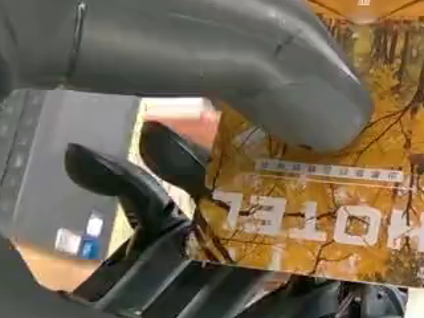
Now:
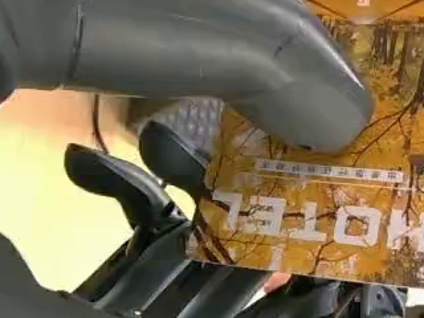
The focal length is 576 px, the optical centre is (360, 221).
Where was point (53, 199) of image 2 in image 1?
out of view
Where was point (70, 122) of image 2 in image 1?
out of view
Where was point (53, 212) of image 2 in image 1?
out of view
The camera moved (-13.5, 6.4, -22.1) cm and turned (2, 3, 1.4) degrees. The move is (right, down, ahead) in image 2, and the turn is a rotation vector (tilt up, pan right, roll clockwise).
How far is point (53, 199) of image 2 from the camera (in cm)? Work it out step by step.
Match in image 1: out of view, so can't triangulate
Depth ~ 47.7 cm
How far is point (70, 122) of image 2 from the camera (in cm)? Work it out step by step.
Match in image 1: out of view, so can't triangulate
Depth ~ 50.0 cm
